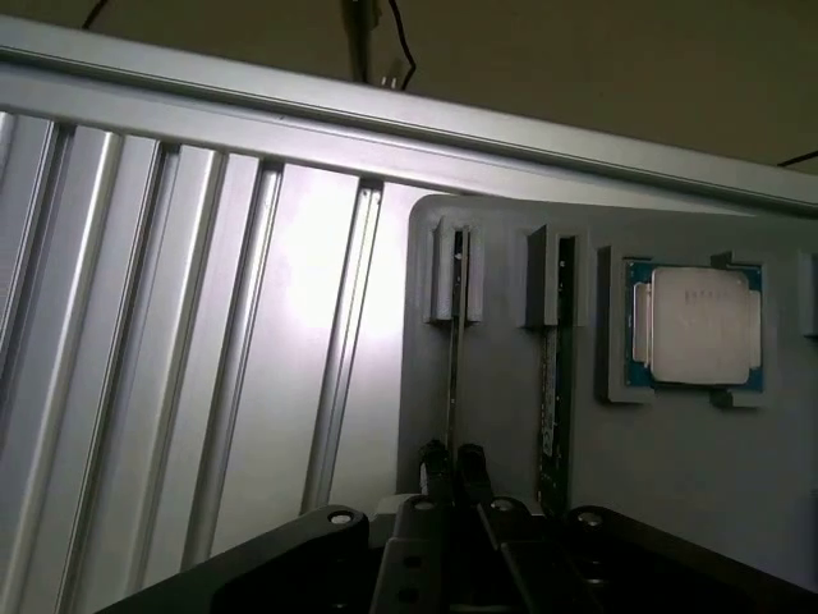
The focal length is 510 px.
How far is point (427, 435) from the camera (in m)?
0.191
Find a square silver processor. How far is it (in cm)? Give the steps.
Position in the image: (697, 316)
Edge pixels: (633, 325), (759, 325)
Apparent span = 759 − 633 = 126 px
Real span ≈ 5.0 cm
Depth = focal length × real span ÷ apparent span = 510 × 5.0 ÷ 126 = 20.2 cm
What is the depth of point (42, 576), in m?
0.181
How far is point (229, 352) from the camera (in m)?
0.196
